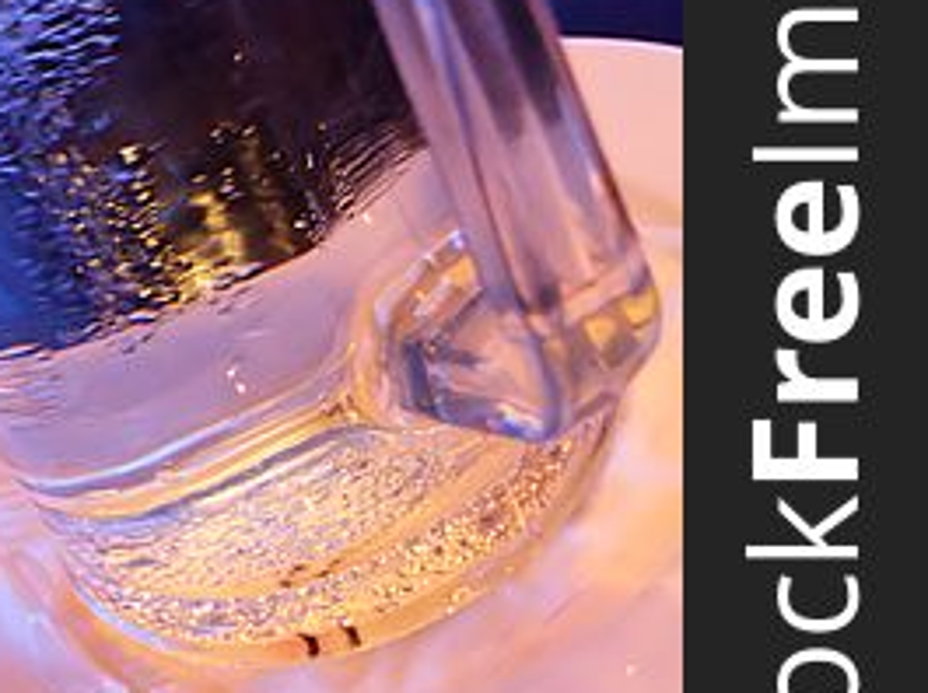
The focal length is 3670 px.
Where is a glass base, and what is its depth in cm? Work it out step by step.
Location: (337, 540)
Edge pixels: (85, 596), (590, 477)
Span in pixels = √((590 − 85)² + (596 − 477)²) = 519 px
Actual span ≈ 9.1 cm
Depth = focal length × actual span / span in pixels = 3670 × 9.1 / 519 = 64.3 cm
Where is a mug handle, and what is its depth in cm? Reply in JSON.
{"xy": [439, 22], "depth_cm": 55.1}
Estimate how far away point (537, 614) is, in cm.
63.3
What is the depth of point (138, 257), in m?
0.605
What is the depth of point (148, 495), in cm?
63.5
